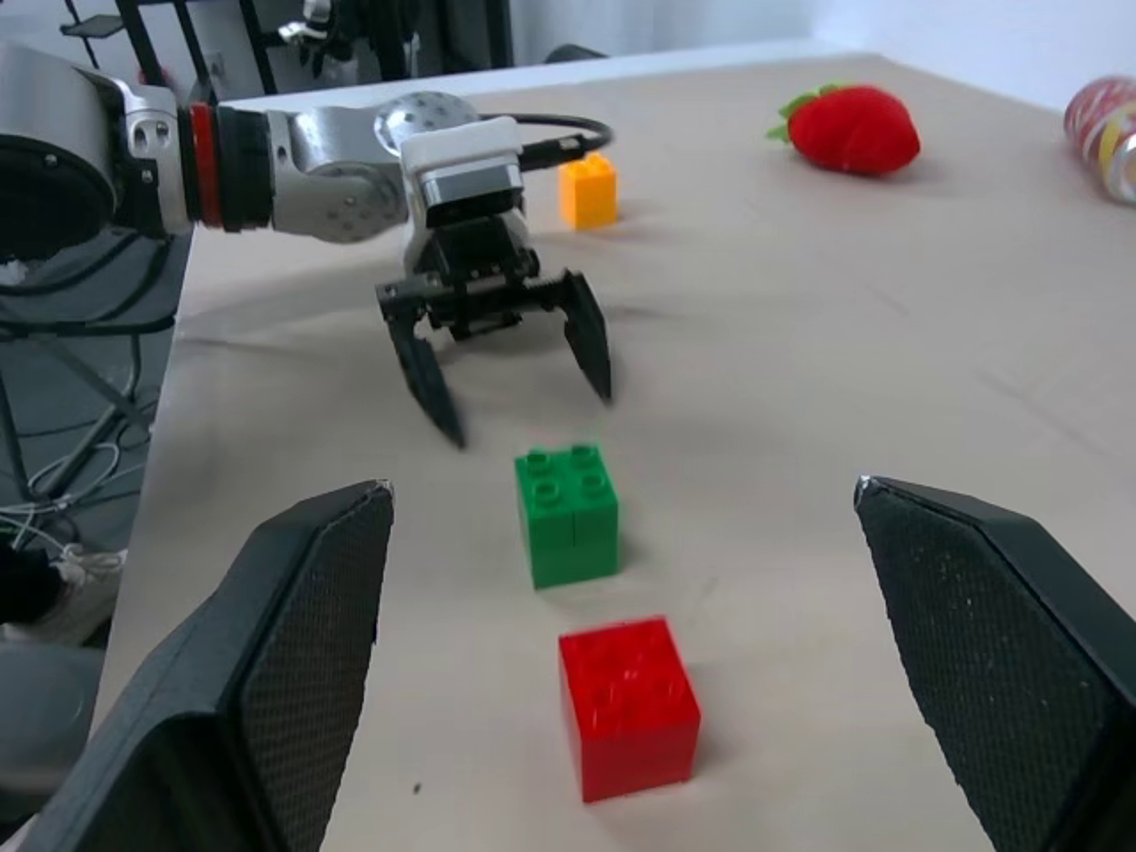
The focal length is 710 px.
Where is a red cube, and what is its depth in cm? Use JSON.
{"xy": [625, 705], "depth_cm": 16.3}
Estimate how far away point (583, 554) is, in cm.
23.2
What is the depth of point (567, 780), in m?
0.187
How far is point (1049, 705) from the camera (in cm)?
6.3
